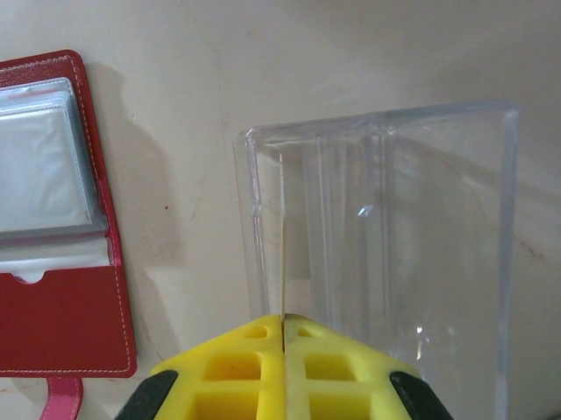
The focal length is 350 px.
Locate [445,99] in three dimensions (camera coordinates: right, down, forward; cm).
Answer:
(6.4, -4.3, 13.2)

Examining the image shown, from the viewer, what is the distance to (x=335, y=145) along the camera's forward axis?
141 millimetres

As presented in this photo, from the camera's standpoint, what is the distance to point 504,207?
13.5cm

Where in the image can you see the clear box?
(378, 219)

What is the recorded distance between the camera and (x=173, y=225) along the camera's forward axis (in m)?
0.162

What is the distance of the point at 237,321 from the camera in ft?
0.542

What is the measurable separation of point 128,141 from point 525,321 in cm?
19.0

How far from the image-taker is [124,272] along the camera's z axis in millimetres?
171

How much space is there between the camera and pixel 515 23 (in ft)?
0.406

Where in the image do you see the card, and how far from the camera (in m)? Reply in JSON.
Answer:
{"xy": [283, 263], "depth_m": 0.155}

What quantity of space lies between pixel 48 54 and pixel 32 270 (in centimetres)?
10.5

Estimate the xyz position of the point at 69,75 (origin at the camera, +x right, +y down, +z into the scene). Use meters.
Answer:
(-0.093, -0.060, 0.152)

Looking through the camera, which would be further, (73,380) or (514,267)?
(73,380)

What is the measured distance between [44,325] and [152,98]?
0.432ft

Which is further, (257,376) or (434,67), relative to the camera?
(434,67)

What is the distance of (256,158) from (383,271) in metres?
0.072

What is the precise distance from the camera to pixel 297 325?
83 mm

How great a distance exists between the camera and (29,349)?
0.182 m

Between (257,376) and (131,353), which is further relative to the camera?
(131,353)
